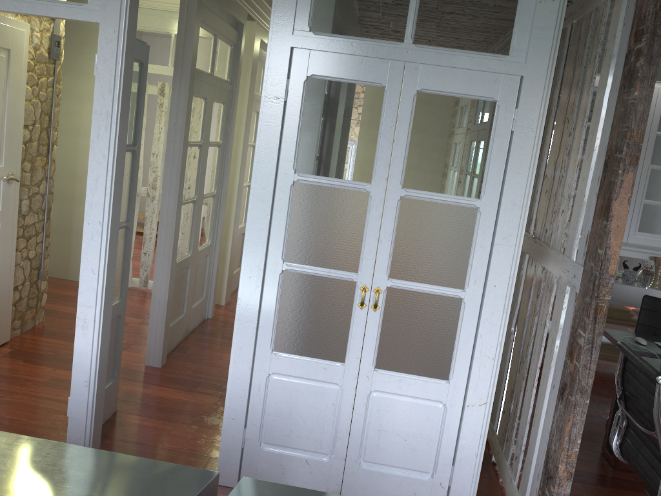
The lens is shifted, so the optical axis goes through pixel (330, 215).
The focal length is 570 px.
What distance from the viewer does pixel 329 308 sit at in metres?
2.75

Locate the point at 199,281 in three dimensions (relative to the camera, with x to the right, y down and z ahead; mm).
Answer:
(-1138, 570, 4952)

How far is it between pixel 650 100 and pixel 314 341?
1.79 m

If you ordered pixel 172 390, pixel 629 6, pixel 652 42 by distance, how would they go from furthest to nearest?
pixel 172 390
pixel 629 6
pixel 652 42

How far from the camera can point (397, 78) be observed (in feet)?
8.44

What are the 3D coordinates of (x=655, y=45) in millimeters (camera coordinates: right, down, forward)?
(1247, -654, 2194)

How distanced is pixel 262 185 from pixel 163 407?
1774 mm

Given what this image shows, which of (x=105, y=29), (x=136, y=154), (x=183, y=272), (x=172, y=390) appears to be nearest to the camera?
(x=105, y=29)

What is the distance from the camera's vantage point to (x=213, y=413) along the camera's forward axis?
3601mm

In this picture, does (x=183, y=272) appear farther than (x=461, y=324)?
Yes

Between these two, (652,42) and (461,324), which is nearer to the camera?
(652,42)

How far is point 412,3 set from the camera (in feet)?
8.31

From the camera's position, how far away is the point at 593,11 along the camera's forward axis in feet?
9.53

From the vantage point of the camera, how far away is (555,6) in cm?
246

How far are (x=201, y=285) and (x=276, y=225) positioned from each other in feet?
8.41

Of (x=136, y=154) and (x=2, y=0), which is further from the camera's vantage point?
(x=136, y=154)

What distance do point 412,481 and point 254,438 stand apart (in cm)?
80

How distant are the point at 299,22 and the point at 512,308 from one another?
220 centimetres

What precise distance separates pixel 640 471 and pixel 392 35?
7.53ft

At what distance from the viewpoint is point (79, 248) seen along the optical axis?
584cm

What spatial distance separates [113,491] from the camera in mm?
1731

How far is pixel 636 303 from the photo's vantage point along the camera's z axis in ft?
16.9

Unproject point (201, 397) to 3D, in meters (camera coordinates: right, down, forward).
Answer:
(-0.86, 1.20, 3.78)
